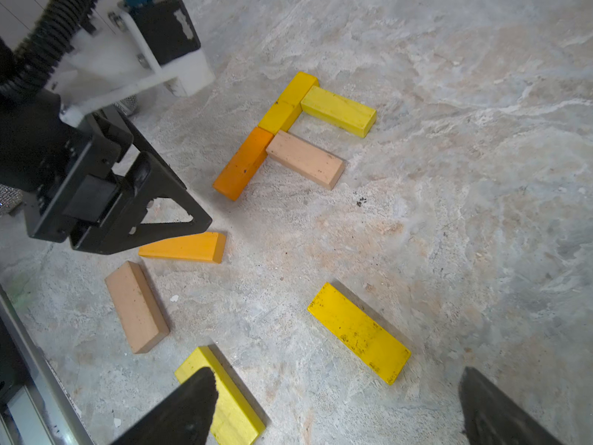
Shift the hand to face the tan bar at (305,158): how much over and up or down? I need it in centimetres. Answer in a sentence.
Answer:
3.3 cm to the left and 3.4 cm up should do it.
Left/right offset of the yellow block at (357,332) with respect to the end effector? I need it in centimetres. Tell me briefly.
Answer:
It's 2.0 cm to the right.
Forward distance along the gripper's pointing direction, fingertips to the yellow block at (357,332)? I need it in centimetres. Tell me briefly.
Answer:
Something like 9.5 cm.
Give the depth of the tan bar at (305,158) relative to the camera. I need it in centimetres. Tell me briefly.
Answer:
Looks like 28.3 cm.
